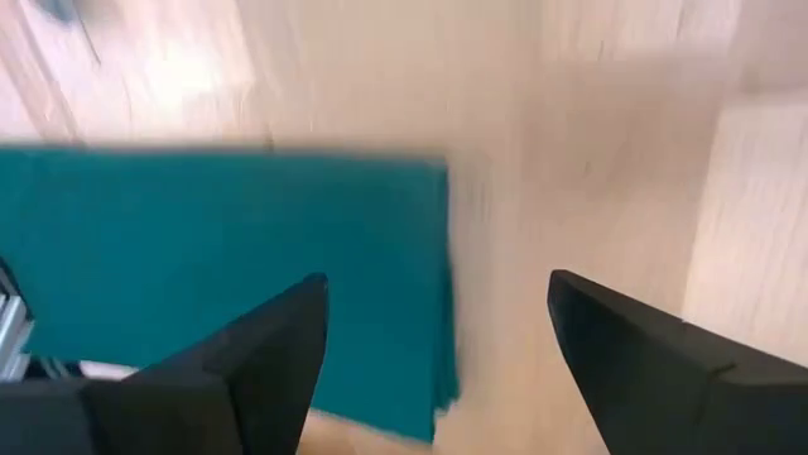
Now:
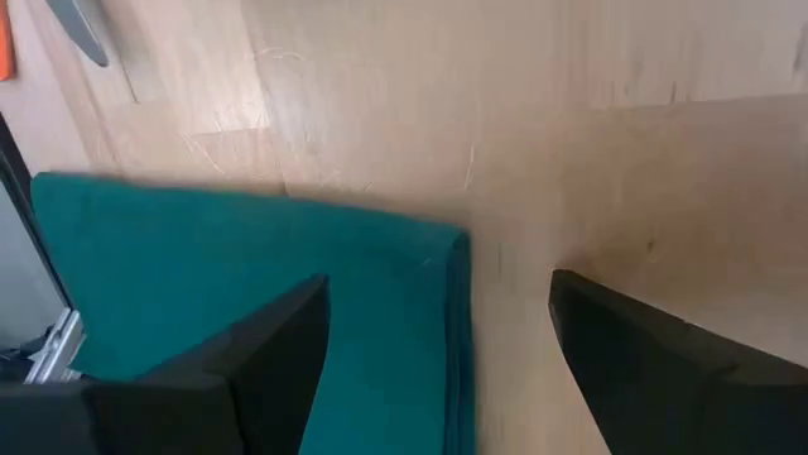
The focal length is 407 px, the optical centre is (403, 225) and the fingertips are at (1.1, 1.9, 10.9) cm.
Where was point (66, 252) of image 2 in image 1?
[11, 229]
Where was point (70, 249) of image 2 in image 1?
[16, 226]
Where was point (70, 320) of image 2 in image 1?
[8, 306]
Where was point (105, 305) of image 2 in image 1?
[57, 285]
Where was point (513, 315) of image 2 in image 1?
[487, 237]
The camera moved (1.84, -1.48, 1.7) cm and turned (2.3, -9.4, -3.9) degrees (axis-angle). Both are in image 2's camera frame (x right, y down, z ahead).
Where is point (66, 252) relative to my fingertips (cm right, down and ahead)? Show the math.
Same point in image 1: (11, 229)
Lens distortion: small
Without the rotation = (11, 229) rotated by (-2.3, 9.4, 3.9) degrees = (123, 223)
Disparity in x = 123 - 66 = 57 px
Pixels from centre = 123 - 403 = -280 px
Depth = (focal length · move right - pixels from centre · move ahead) / disparity = (407 · 1.84 - (-280) · 1.7) / 57 = (748.88 - (-476)) / 57 = 1224.88 / 57 = 21.5 cm
Right of the camera ≈ -18.1 cm
Down from the camera ≈ 1.5 cm
From the fingertips = (right, down, depth) - fingertips = (-18.1, 1.5, 21.5) - (1.1, 1.9, 10.9) = (-19.2, -0.4, 10.6) cm
Would closing now pinch that exact spot? no
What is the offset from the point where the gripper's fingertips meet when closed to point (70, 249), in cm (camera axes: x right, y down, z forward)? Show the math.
Same point in image 1: (16, 226)
Lens distortion: small
Without the rotation = (16, 226) rotated by (-2.3, 9.4, 3.9) degrees = (127, 220)
Disparity in x = 127 - 70 = 57 px
Pixels from centre = 127 - 403 = -276 px
Depth = (focal length · move right - pixels from centre · move ahead) / disparity = (407 · 1.84 - (-276) · 1.7) / 57 = (748.88 - (-469.2)) / 57 = 1218.08 / 57 = 21.4 cm
Right of the camera ≈ -17.8 cm
Down from the camera ≈ 1.3 cm
From the fingertips = (right, down, depth) - fingertips = (-17.8, 1.3, 21.4) - (1.1, 1.9, 10.9) = (-18.9, -0.6, 10.5) cm
Would closing now pinch that exact spot? no
